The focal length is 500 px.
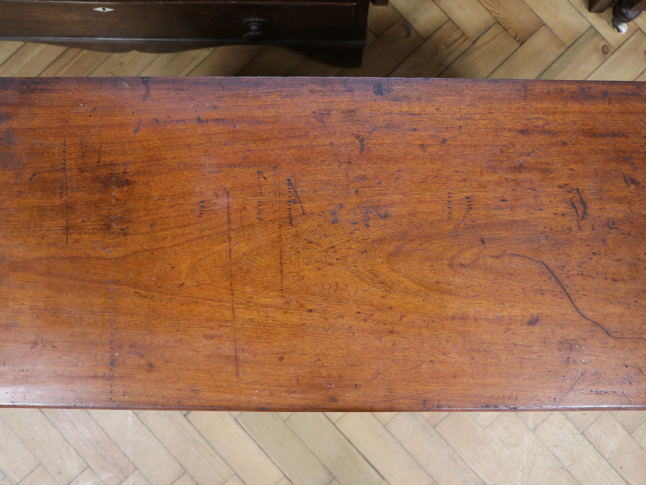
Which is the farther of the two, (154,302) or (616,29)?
(616,29)

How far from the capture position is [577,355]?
0.89 meters

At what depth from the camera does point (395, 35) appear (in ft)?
4.52

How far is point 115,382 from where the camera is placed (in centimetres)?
89

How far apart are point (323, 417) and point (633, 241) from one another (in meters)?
0.85

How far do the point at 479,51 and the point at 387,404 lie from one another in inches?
39.4

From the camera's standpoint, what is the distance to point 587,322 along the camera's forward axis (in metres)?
0.90

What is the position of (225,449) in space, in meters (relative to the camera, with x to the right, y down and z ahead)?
(-0.26, 0.55, 1.34)

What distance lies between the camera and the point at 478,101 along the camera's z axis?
3.06ft

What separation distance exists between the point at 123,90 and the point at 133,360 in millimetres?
490

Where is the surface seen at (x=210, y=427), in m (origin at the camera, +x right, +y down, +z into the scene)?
(-0.30, 0.50, 1.34)

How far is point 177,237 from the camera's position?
916mm

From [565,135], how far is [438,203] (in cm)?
27

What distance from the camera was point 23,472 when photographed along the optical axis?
4.39ft

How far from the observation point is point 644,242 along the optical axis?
2.99ft

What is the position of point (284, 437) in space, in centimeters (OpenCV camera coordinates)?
(-10, 52, 134)

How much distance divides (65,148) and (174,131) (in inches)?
7.9

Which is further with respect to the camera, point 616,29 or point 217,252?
point 616,29

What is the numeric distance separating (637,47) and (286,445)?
4.74 ft

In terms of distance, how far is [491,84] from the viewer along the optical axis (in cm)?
93

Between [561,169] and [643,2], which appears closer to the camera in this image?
[561,169]
